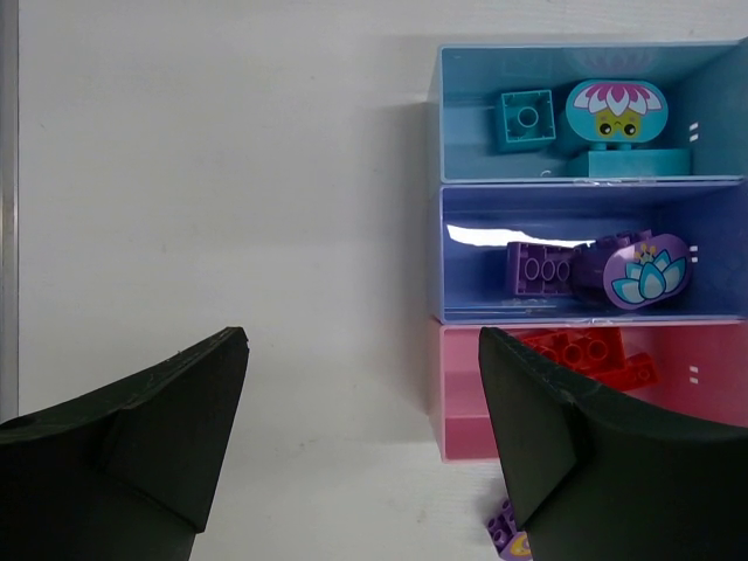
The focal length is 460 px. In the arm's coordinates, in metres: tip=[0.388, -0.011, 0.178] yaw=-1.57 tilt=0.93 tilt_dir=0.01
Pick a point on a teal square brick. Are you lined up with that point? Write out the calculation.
Teal square brick: at (526, 116)
Going straight down, the gripper lands at: (370, 321)
Gap right in the image ≈ 0.101 m
Gap up in the image ≈ 0.131 m
Image right, in the arm's axes = (cos(yaw), sin(yaw)) = (cos(-1.57), sin(-1.57)) = (0.001, -1.000)
Image up, in the arm's axes = (-sin(yaw), cos(yaw)) = (1.000, 0.001)
Move = gap right × image right + gap up × image up = 0.101 × (0.001, -1.000) + 0.131 × (1.000, 0.001) = (0.131, -0.101) m
Goal = tip + move = (0.388, -0.011) + (0.131, -0.101) = (0.519, -0.112) m
Distance to move = √(0.131² + (-0.101)²) = 0.165 m
Lined up (within 0.02 m)? 0.165 ≥ 0.02, so no
